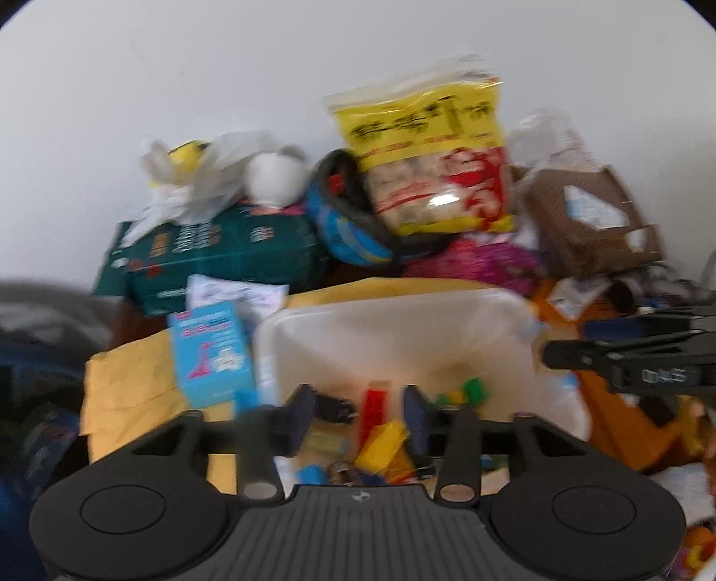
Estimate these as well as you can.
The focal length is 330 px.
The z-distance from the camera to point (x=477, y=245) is 48.6 centimeters.
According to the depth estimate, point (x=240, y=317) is 39.1 centimeters from the camera.
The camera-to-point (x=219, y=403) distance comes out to 34.7 centimeters.
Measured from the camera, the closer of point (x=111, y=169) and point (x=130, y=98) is point (x=130, y=98).
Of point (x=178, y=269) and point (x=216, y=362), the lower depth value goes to point (x=216, y=362).
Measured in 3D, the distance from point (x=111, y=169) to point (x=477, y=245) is 62.1 centimeters.
